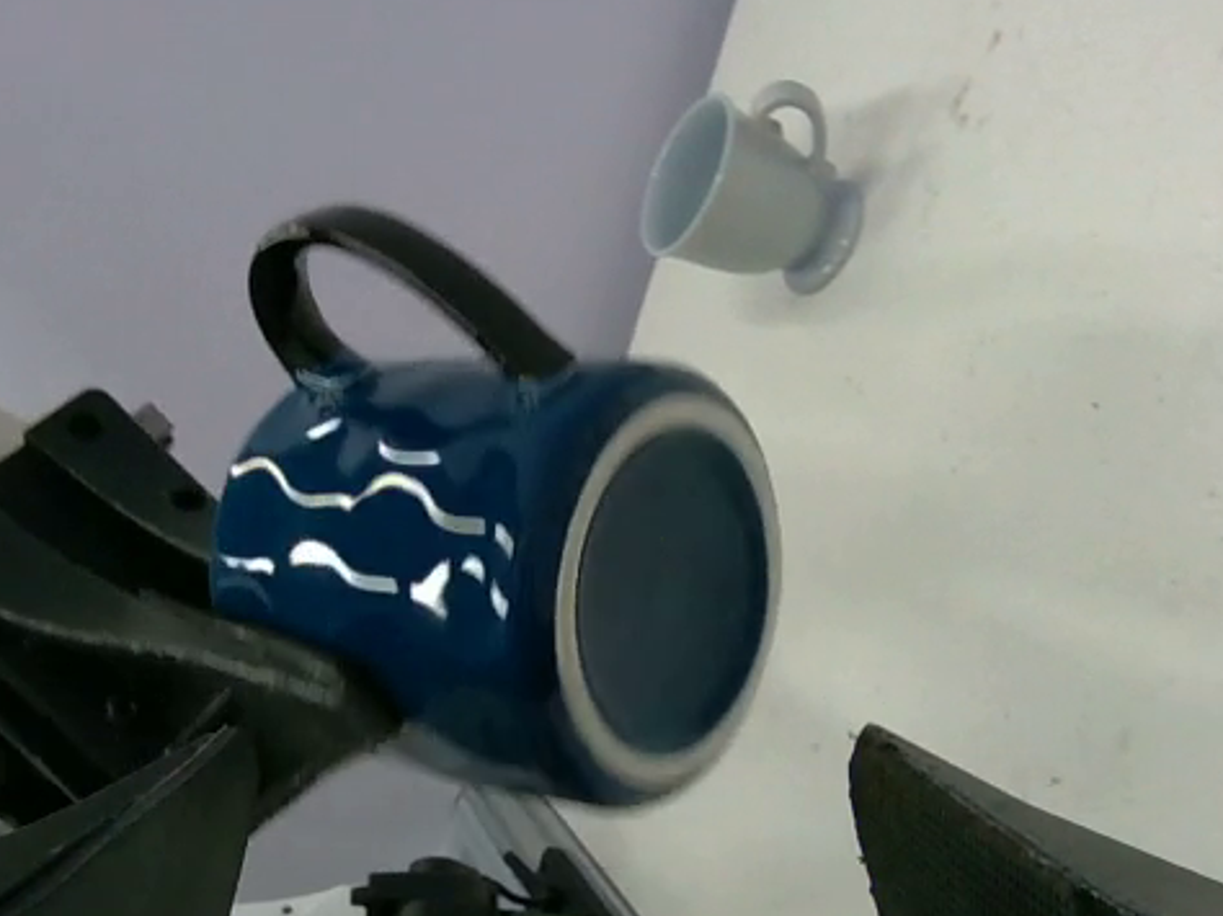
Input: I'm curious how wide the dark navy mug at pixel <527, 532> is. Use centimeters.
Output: 6.3 centimeters
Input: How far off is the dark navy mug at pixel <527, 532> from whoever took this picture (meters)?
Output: About 0.148 meters from the camera.
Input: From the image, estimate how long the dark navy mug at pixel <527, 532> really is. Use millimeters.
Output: Around 104 millimeters, longest side.
